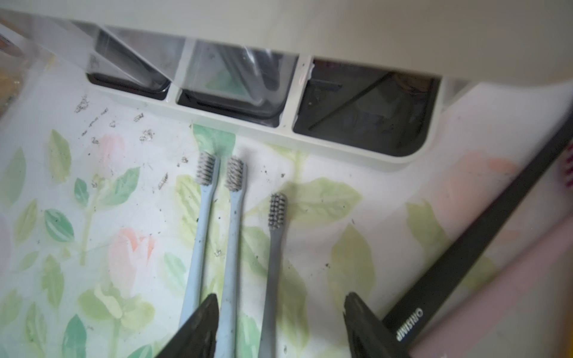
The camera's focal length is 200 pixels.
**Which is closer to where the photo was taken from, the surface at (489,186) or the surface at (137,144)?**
The surface at (489,186)

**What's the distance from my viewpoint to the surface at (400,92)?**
About 104mm

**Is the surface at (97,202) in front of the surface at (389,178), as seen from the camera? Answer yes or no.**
No

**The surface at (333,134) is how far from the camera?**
About 108mm

